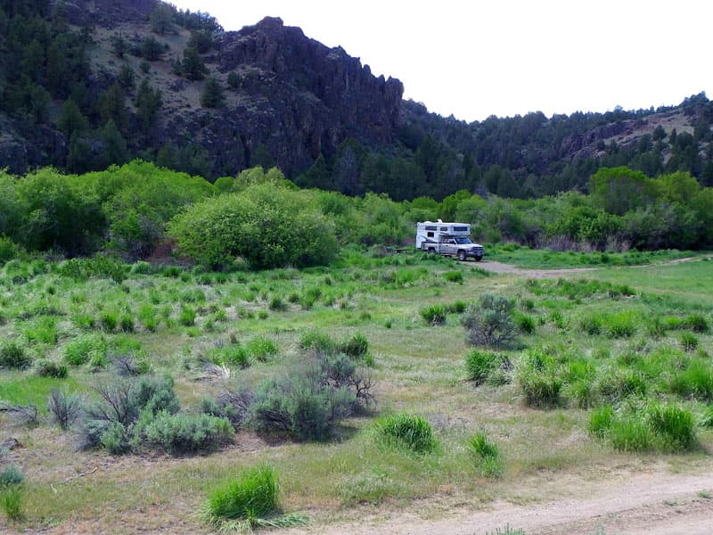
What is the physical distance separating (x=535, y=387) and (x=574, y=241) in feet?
158

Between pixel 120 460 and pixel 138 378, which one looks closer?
pixel 120 460

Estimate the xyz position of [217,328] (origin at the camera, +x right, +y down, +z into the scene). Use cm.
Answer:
(-401, 176, 1812)

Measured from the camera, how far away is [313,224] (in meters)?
39.8

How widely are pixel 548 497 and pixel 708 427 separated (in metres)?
3.66

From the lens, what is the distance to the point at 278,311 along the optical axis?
21906mm

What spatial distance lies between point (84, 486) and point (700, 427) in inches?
311

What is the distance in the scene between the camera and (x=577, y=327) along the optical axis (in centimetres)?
1705

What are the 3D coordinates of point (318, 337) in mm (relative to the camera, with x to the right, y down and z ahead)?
(-864, 1595, 14375)

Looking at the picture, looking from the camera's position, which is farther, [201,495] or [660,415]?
[660,415]

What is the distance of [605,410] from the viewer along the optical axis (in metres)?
8.88

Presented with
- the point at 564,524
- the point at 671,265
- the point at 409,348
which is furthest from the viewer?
the point at 671,265

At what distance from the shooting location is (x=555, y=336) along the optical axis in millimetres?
16469

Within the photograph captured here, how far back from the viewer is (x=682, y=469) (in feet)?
24.1

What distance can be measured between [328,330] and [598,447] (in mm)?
10618

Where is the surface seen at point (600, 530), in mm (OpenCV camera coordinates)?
(2179, 2347, 5637)

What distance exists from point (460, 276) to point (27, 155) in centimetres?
6470

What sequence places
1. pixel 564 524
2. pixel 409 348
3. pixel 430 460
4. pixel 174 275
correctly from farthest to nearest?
pixel 174 275 > pixel 409 348 > pixel 430 460 > pixel 564 524

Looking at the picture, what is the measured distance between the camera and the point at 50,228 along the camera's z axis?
140 feet

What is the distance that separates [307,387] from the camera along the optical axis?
9.20 meters

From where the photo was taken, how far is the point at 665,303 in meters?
21.1

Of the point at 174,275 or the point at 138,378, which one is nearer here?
the point at 138,378

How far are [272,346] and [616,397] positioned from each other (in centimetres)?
748
